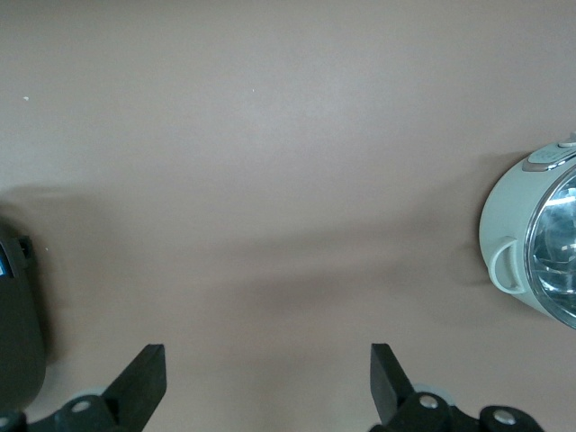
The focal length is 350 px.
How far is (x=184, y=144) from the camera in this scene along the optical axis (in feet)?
1.787

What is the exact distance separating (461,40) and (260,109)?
0.309 meters

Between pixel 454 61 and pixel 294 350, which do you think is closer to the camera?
pixel 454 61

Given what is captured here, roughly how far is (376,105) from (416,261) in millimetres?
252

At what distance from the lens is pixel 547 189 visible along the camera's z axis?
16.18 inches

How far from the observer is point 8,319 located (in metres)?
0.530

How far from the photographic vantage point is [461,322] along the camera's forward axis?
574mm

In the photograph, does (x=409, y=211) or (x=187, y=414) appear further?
(x=187, y=414)

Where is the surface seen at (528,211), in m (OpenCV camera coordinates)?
(0.290, -0.010, 0.421)

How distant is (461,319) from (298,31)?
522mm

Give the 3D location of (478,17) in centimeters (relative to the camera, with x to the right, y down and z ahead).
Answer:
(26.9, -29.0, 49.5)

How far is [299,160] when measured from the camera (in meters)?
0.541

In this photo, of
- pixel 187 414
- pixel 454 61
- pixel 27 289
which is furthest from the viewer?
pixel 187 414

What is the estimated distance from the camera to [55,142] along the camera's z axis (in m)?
0.553

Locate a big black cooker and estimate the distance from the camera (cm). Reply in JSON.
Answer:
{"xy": [13, 324], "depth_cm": 53.7}

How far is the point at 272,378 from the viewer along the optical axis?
1.990 ft

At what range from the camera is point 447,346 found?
1.908 feet

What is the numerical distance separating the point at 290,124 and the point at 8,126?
45.0cm
